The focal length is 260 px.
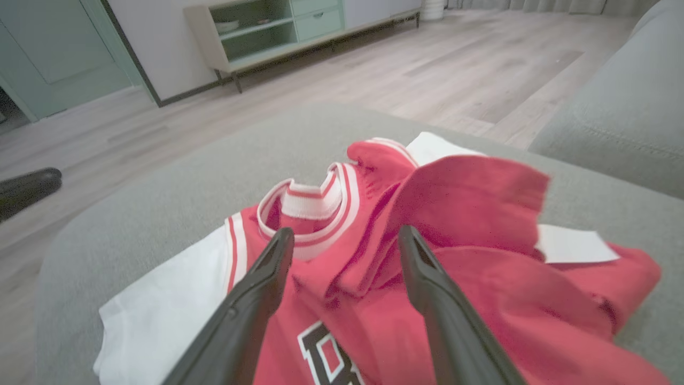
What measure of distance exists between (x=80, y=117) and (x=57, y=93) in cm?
31.6

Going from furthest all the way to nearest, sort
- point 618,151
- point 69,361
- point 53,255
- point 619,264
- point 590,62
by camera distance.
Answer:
1. point 590,62
2. point 618,151
3. point 53,255
4. point 69,361
5. point 619,264

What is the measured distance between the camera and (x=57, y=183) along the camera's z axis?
47.50 inches

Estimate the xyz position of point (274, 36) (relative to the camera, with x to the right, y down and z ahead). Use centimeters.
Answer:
(-47.6, -124.2, 182.2)

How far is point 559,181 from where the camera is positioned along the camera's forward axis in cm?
23.5

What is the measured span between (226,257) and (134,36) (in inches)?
84.19

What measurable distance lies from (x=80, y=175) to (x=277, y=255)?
1.736 m

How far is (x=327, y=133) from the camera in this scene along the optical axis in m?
0.363

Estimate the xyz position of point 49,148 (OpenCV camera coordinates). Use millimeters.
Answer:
(-1908, -426, 1618)

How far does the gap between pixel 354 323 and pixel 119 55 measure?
2959 mm

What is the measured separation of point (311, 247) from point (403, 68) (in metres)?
1.871

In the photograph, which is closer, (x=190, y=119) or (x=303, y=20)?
(x=190, y=119)

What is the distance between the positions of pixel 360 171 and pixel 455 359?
0.652ft

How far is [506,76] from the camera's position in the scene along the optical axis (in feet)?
4.611

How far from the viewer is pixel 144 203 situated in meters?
0.307

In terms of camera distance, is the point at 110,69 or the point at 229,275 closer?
the point at 229,275

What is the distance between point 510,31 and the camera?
2106 mm

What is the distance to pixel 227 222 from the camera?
0.787 ft

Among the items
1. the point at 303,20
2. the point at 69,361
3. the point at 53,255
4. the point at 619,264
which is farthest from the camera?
the point at 303,20

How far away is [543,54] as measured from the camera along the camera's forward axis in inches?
63.64

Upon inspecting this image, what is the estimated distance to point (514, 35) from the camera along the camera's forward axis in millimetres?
2017

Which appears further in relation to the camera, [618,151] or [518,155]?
[618,151]

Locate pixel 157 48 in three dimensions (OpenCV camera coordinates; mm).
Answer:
(-1205, -1077, 1667)
